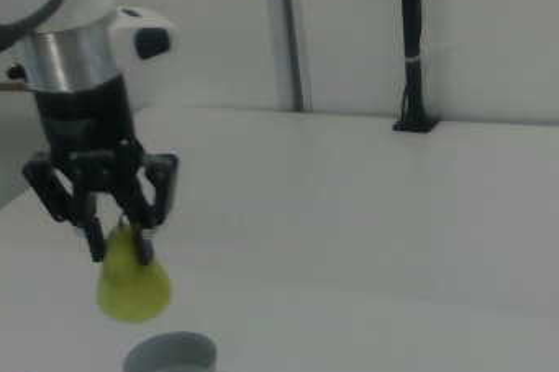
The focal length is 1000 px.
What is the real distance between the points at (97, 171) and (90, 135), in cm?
5.2
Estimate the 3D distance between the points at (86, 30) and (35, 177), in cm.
16.4
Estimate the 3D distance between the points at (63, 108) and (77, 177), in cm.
7.5
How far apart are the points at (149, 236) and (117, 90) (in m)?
0.140
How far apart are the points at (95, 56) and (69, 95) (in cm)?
5.2
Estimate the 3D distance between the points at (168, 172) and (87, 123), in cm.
7.9
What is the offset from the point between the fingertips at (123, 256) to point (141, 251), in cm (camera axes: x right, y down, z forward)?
2.0, -0.3, -2.3
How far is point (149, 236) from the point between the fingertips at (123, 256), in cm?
4.3
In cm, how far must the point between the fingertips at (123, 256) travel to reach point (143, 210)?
5.9
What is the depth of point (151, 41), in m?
0.800
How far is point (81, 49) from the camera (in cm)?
76.1
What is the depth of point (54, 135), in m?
0.814
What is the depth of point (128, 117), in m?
0.827
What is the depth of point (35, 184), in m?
0.877
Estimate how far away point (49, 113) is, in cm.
80.1
